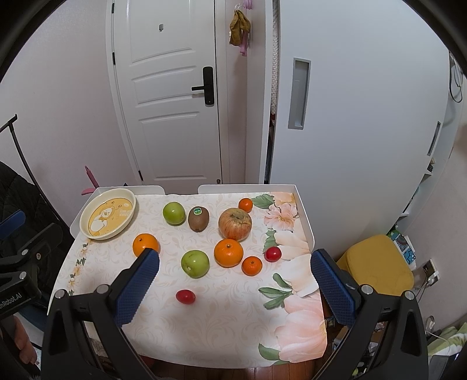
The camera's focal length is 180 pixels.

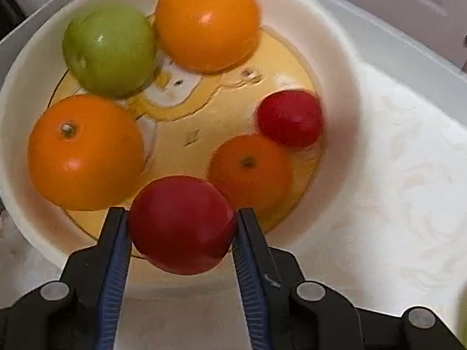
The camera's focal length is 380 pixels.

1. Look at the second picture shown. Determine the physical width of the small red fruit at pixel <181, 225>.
33 millimeters
